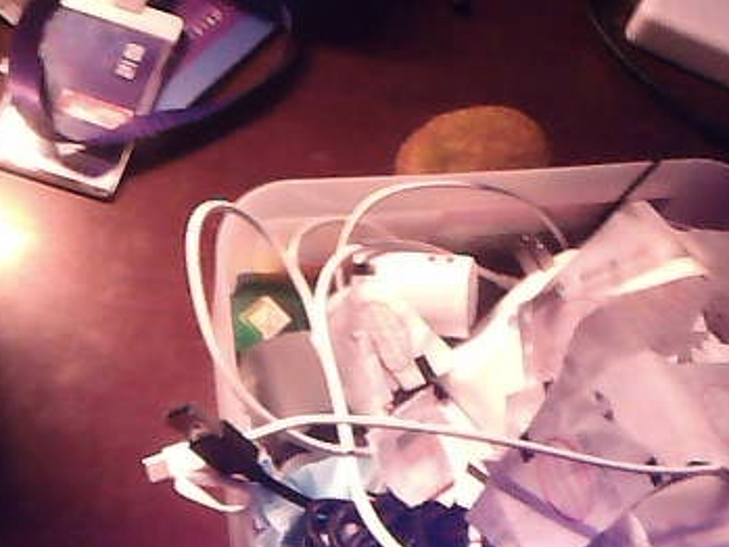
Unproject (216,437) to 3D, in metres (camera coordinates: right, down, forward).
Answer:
(-0.044, 0.049, 0.284)

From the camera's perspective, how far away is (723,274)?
1.135 ft

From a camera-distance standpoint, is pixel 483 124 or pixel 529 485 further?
pixel 483 124

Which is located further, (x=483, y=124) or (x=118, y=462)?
(x=483, y=124)

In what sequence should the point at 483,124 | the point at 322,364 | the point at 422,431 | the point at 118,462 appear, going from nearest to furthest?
the point at 422,431, the point at 322,364, the point at 118,462, the point at 483,124

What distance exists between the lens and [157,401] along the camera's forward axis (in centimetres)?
39.3

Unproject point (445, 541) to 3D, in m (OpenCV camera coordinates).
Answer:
(0.026, 0.086, 0.314)

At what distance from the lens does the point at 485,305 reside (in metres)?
0.389

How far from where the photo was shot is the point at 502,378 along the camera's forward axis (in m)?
0.339

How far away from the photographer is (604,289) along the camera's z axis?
1.146 ft

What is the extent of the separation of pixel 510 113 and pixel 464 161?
1.50 inches

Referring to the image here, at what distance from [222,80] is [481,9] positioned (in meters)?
0.153

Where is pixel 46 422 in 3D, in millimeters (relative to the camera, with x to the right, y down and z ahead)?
(-129, 61, 380)

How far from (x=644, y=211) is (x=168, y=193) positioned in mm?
209

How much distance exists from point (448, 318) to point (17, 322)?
0.183 m

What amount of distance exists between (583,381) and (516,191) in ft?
0.265

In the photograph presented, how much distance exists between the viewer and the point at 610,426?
13.13 inches

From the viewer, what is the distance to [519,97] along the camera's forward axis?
497 mm

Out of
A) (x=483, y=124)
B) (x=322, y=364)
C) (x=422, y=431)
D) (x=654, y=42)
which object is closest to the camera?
(x=422, y=431)

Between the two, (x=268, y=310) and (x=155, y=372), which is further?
(x=155, y=372)

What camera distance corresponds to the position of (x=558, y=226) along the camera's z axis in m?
0.396

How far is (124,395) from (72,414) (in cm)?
2.2

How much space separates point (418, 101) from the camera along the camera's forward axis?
19.07 inches
